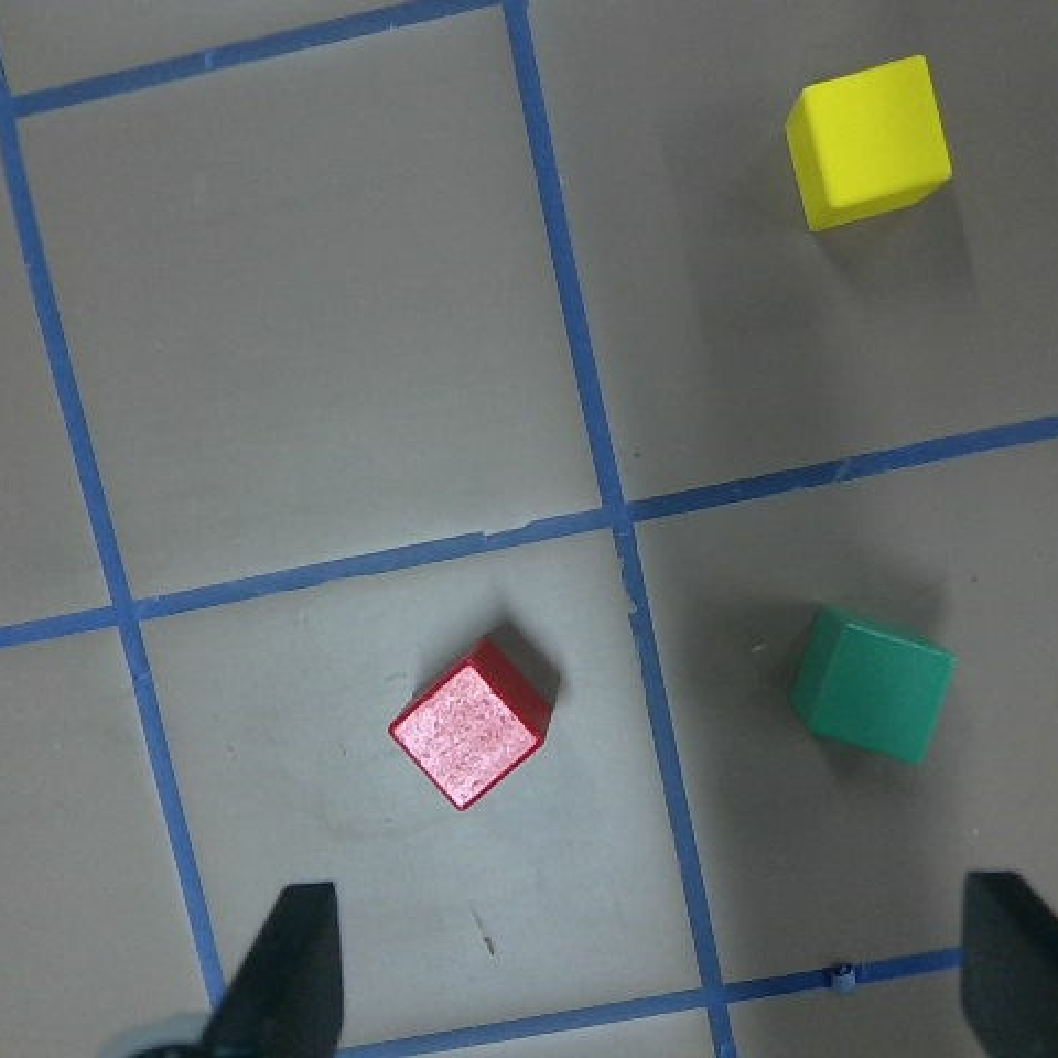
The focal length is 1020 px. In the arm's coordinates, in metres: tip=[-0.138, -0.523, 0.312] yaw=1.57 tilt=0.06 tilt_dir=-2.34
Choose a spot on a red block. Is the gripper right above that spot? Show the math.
Red block: pixel (477, 726)
Where the gripper would land: (624, 607)
Offset right in the picture ≈ -0.062 m
Offset up in the picture ≈ -0.042 m
Picture right, in the arm's axes = (cos(yaw), sin(yaw)) = (cos(1.57), sin(1.57)) = (0.001, 1.000)
Picture up, in the arm's axes = (-sin(yaw), cos(yaw)) = (-1.000, 0.001)
Move = offset right × picture right + offset up × picture up = -0.062 × (0.001, 1.000) + (-0.042) × (-1.000, 0.001) = (0.042, -0.062) m
Target = tip + move = (-0.138, -0.523) + (0.042, -0.062) = (-0.096, -0.585) m
Distance to move = √(0.042² + (-0.062)²) = 0.075 m
Lined up (within 0.02 m)? 0.075 ≥ 0.02, so no
